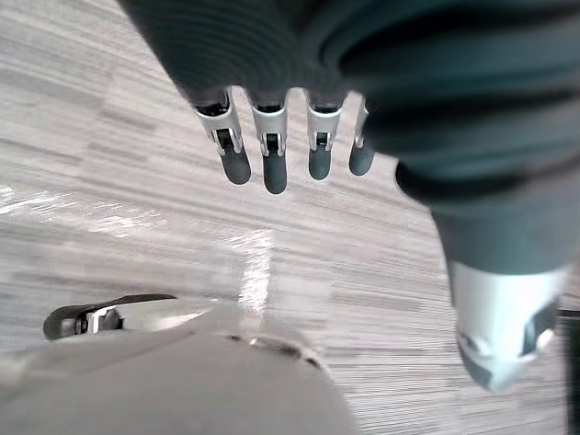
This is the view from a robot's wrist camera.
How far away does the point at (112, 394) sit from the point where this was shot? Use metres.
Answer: 0.119 metres
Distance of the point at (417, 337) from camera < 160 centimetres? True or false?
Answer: True
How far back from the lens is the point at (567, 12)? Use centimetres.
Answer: 3.5 centimetres
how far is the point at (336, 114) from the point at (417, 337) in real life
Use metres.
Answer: 0.793 metres
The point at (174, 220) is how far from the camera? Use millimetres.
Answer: 526 millimetres
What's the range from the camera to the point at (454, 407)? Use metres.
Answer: 0.770 metres
